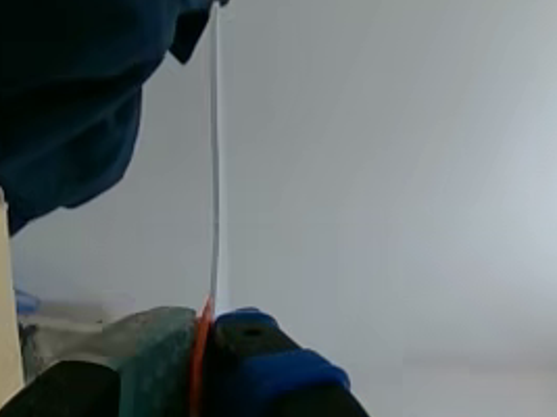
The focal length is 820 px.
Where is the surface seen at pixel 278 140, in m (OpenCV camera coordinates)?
(0.000, -0.118, 1.504)

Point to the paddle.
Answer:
[199, 370]

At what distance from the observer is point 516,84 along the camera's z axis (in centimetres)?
135.5

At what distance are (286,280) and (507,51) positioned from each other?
2.798 feet

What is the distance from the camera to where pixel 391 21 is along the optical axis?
1252 millimetres

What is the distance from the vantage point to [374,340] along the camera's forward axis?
2273mm

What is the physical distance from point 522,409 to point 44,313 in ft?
4.62

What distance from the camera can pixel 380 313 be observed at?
211.8cm

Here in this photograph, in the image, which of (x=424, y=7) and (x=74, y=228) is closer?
(x=424, y=7)

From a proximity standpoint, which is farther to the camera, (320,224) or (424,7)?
(320,224)

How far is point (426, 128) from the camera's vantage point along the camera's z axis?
4.779 ft

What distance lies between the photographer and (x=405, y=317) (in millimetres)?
2127

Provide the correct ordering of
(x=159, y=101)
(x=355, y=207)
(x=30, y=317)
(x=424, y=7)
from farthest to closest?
(x=30, y=317) > (x=355, y=207) > (x=159, y=101) > (x=424, y=7)

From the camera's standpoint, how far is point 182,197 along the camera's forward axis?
1.65m

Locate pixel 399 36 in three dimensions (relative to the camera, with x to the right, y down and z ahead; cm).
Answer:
(18.3, -25.6, 127.7)

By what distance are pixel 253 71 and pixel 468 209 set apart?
22.76 inches

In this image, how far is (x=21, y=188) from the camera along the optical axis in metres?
0.61

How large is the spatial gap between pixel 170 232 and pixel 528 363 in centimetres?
122.2
